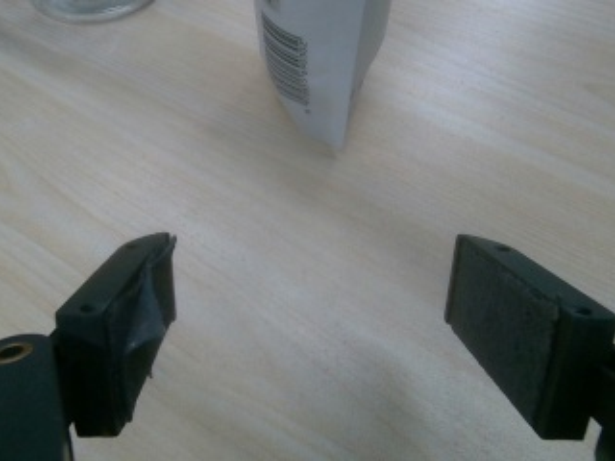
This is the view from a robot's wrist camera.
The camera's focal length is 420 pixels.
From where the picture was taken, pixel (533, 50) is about 8.7 in away.
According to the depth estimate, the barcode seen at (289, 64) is 6.1 in from the camera.
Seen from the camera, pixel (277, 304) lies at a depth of 5.5 in.
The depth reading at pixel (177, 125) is 7.2 in.
